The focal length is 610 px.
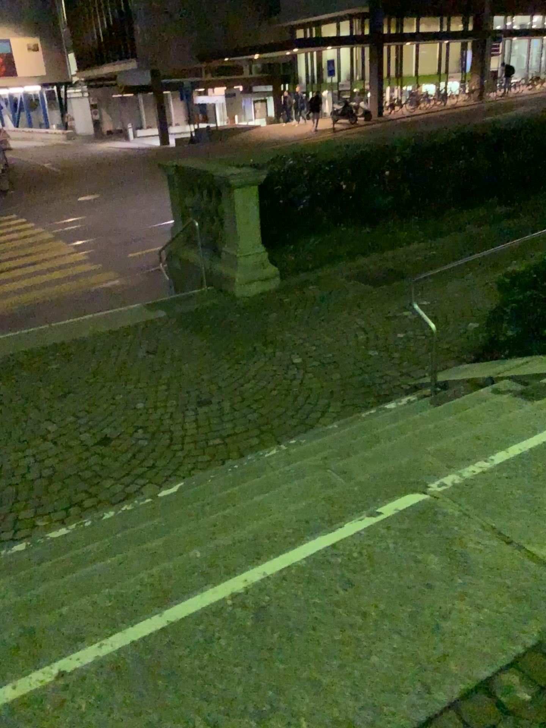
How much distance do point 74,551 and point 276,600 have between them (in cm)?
137

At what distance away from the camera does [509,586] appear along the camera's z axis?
5.96ft

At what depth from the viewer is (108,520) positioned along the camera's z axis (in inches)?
128

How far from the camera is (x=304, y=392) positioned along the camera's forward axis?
4.85 m

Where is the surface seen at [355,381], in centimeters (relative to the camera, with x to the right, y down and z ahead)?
(68, 20, 489)

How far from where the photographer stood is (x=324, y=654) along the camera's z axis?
5.36 ft

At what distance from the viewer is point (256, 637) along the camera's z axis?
1.71 meters

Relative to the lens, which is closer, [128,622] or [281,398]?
[128,622]

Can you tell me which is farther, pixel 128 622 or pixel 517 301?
pixel 517 301

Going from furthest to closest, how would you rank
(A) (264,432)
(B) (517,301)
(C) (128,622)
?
(B) (517,301), (A) (264,432), (C) (128,622)

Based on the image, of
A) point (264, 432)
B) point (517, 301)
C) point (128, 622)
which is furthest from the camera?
point (517, 301)

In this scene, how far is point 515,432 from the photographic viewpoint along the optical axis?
282 centimetres

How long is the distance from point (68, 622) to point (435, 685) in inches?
47.3

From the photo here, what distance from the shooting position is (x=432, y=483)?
7.84 ft

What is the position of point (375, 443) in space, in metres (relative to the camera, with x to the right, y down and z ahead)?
(0.55, 0.47, 3.24)

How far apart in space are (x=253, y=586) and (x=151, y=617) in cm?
32

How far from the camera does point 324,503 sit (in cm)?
254

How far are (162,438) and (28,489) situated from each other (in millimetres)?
951

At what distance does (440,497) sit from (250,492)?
1.10 meters

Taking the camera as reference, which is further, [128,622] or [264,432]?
[264,432]

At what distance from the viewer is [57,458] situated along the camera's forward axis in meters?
4.27

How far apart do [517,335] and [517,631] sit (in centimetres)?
348

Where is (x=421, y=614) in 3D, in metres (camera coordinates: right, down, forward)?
(0.43, 0.74, 1.74)
